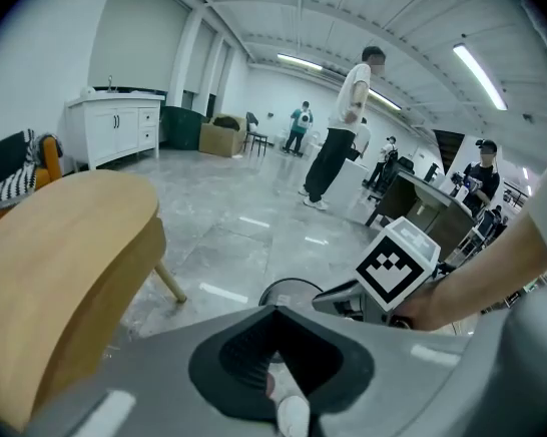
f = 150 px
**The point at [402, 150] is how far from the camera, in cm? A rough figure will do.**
Roughly 435 centimetres from the viewpoint.

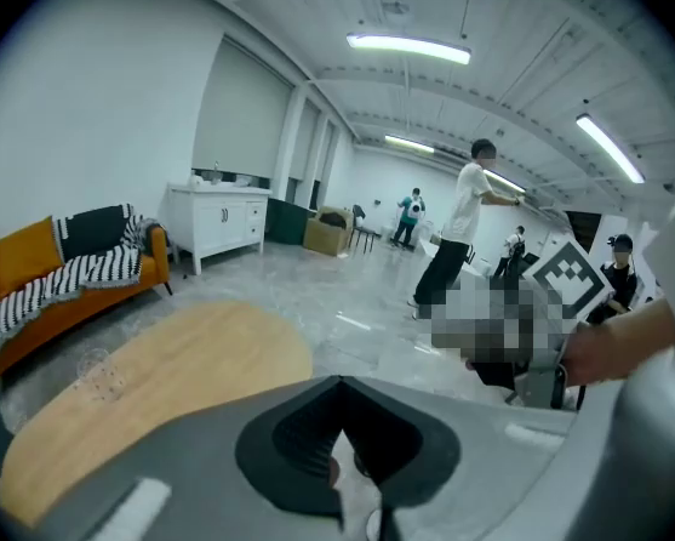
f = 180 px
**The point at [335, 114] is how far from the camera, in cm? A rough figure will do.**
Roughly 352 centimetres from the viewpoint.

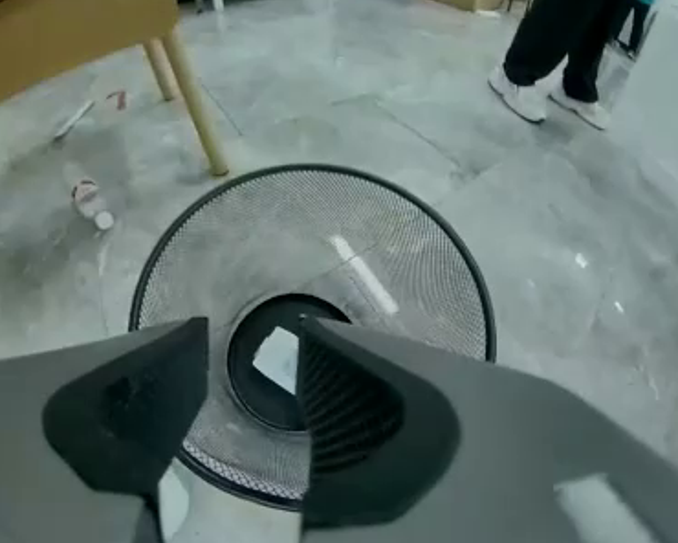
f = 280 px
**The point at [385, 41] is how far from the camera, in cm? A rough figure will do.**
Roughly 98 centimetres from the viewpoint.

